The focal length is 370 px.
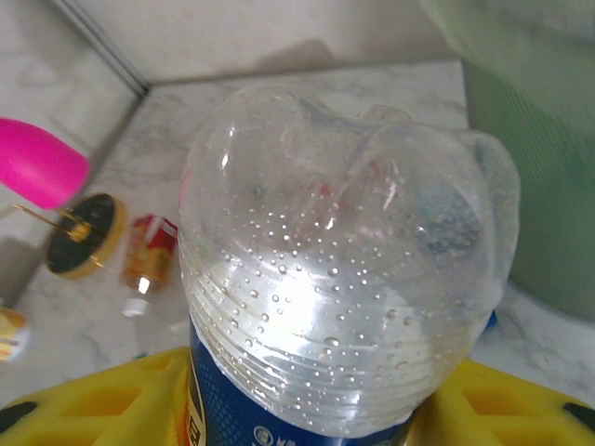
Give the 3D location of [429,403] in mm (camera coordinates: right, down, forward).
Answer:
(25, 33, 68)

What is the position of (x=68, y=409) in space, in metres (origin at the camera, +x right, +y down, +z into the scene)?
(-0.039, 0.031, 0.062)

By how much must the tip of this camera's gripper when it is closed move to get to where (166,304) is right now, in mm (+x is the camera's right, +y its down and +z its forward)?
(-173, 68, 390)

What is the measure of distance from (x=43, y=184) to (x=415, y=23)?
0.511m

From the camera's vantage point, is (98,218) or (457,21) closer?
(457,21)

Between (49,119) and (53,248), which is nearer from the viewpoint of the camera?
(53,248)

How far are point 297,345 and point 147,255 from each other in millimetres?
450

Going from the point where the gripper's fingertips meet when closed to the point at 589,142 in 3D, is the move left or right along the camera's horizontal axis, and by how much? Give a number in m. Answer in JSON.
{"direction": "right", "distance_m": 0.108}

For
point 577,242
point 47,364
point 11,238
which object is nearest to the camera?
point 577,242

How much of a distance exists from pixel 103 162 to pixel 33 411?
0.787 meters

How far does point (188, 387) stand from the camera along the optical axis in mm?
79

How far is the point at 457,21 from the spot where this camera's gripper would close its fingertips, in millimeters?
144

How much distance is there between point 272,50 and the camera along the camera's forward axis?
61.7 cm

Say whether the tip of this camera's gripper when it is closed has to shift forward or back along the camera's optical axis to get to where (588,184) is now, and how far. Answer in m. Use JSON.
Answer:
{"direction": "forward", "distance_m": 0.065}

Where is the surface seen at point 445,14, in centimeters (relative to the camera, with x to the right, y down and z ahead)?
(6.2, -8.9, 15.1)

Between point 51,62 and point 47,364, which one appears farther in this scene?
point 51,62

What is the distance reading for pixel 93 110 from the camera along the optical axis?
0.755 m

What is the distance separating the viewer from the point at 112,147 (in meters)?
0.771

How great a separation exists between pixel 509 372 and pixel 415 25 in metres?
0.441

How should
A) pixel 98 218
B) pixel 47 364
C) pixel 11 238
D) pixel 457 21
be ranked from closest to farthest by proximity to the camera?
pixel 457 21 < pixel 47 364 < pixel 98 218 < pixel 11 238

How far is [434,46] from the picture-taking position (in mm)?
513

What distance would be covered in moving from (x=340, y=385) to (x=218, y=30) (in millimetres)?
676

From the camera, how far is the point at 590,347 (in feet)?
0.958

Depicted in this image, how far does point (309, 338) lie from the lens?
63 millimetres

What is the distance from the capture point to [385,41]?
53.3cm

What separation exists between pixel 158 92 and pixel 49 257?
0.395 m

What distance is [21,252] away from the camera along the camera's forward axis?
66.9 cm
